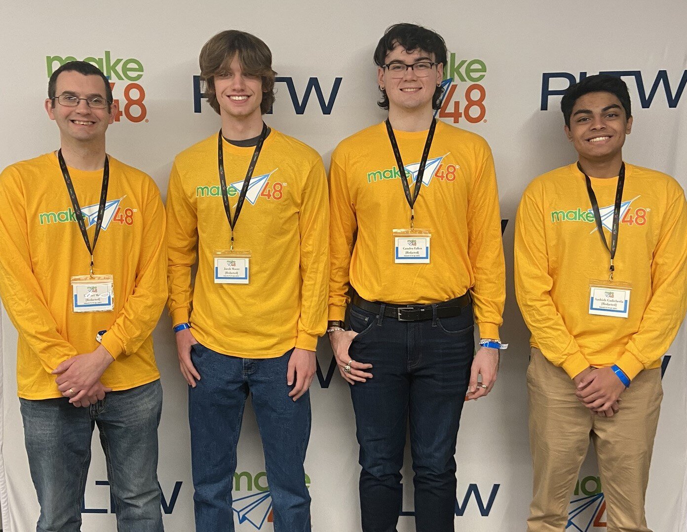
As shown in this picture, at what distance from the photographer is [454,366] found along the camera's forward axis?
83.0 inches

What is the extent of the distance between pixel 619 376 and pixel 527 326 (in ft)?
1.21

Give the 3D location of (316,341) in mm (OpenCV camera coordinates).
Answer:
(-103, 285, 2141)

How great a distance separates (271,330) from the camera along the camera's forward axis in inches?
82.0

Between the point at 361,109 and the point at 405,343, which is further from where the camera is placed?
the point at 361,109

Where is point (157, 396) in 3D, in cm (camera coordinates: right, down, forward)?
(-70, 49, 214)

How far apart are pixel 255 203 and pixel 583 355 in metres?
1.32

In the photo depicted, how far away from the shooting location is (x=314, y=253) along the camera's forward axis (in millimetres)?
2107

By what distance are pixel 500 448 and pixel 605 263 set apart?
40.9 inches

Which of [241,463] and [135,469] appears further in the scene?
[241,463]

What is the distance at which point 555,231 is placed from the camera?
2.15 metres

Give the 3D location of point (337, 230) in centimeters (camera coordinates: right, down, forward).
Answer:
(-2, -14, 224)

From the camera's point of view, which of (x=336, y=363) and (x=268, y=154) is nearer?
(x=268, y=154)

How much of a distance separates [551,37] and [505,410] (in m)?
1.66

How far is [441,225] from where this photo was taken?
2.12 meters

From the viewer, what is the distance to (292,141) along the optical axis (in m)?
2.21

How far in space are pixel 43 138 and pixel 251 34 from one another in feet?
3.51

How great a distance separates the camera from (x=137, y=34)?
8.08 ft

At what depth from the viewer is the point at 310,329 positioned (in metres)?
2.11

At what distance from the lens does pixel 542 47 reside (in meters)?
2.45

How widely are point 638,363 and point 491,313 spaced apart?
537 millimetres
